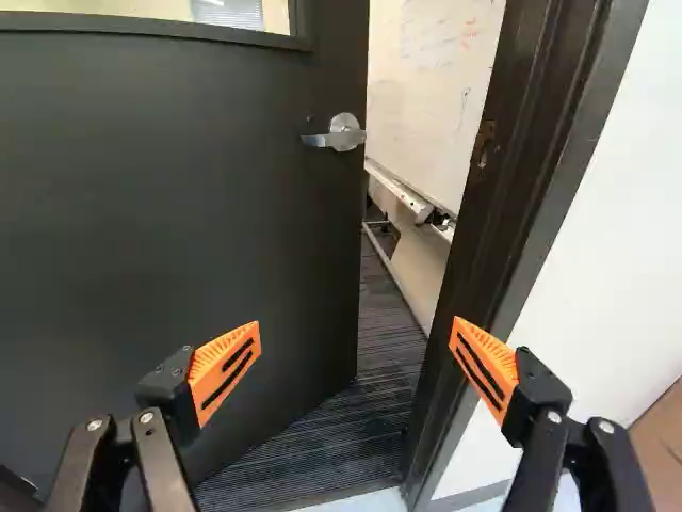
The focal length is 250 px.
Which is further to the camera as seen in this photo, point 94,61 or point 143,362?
point 143,362

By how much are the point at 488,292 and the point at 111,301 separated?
2.077 ft

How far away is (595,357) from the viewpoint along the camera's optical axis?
51.8cm

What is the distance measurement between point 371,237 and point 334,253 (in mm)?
1429

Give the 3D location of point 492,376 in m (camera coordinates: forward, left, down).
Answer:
(0.131, -0.074, 0.056)

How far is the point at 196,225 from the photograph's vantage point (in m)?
0.497

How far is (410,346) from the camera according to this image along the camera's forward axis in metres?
1.344

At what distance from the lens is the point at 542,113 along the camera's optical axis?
248mm

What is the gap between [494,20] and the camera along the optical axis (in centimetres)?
66.4

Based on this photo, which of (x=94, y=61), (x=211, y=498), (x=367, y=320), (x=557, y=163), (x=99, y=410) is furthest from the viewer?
(x=367, y=320)

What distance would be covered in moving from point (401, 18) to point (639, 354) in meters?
1.612

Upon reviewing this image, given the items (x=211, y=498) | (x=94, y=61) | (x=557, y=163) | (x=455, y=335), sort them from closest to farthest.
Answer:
(x=455, y=335), (x=557, y=163), (x=94, y=61), (x=211, y=498)

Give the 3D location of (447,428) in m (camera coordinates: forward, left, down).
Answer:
(0.530, -0.203, 0.336)

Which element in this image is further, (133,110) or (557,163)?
(133,110)

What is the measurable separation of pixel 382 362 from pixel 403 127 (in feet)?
3.913

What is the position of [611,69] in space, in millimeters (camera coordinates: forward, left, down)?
(205, -222, -169)

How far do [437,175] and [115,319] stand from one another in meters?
1.081

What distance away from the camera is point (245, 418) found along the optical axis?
32.11 inches

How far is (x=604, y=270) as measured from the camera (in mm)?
388

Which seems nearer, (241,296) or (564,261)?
(564,261)

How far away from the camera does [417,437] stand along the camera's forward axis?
65.3 cm

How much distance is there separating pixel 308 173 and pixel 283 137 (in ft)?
0.308

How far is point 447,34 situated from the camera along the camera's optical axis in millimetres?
877
